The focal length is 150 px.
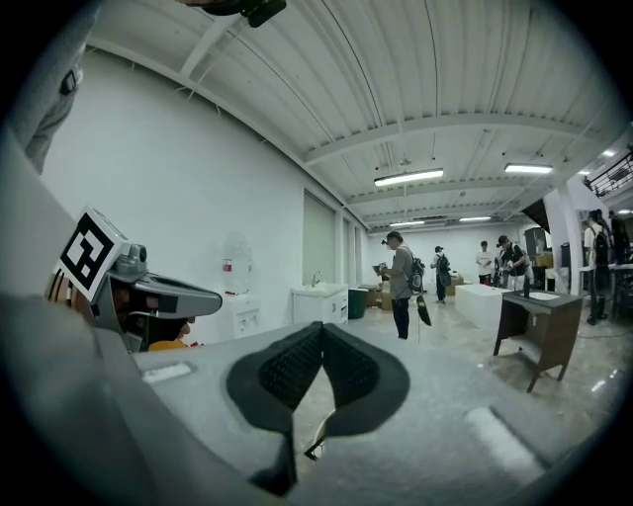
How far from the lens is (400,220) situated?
4.65 metres

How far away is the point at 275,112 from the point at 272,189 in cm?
99.2

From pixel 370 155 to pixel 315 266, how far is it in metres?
2.26

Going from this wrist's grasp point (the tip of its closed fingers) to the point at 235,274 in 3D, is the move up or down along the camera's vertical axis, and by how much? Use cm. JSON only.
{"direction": "down", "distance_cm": 17.5}

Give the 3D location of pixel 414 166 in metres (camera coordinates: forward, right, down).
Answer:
(2.366, 1.798, -1.539)

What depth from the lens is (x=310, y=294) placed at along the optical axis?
1.93m

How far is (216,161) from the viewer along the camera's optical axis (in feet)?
3.87

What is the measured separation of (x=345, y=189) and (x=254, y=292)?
9.843 feet

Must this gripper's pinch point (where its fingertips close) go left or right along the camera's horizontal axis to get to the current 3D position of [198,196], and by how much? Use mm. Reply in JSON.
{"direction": "left", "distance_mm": 1055}

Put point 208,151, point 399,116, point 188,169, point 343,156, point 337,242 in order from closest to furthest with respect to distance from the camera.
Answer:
point 188,169 < point 208,151 < point 399,116 < point 343,156 < point 337,242

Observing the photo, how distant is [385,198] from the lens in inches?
133.73

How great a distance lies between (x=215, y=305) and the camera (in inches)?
6.12

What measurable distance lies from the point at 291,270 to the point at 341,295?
947 mm

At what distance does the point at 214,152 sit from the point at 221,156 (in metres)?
0.08

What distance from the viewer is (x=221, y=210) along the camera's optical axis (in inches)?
49.21

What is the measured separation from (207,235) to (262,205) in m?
0.77

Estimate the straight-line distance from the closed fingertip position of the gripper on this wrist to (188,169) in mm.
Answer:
1592

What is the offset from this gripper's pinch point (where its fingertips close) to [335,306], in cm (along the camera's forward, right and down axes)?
(206.8, 24.3, 85.2)

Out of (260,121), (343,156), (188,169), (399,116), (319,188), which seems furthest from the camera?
(319,188)

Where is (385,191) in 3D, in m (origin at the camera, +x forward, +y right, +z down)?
(3.395, 1.599, -1.384)

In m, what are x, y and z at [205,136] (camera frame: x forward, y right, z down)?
(1.046, -1.125, -1.083)

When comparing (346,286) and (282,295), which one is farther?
(346,286)

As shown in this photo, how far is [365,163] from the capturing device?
2463mm

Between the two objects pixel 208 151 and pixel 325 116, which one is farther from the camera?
pixel 325 116

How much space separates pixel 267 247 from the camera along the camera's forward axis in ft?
5.74

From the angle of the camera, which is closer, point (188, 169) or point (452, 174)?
point (188, 169)

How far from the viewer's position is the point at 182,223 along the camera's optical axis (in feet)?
3.09
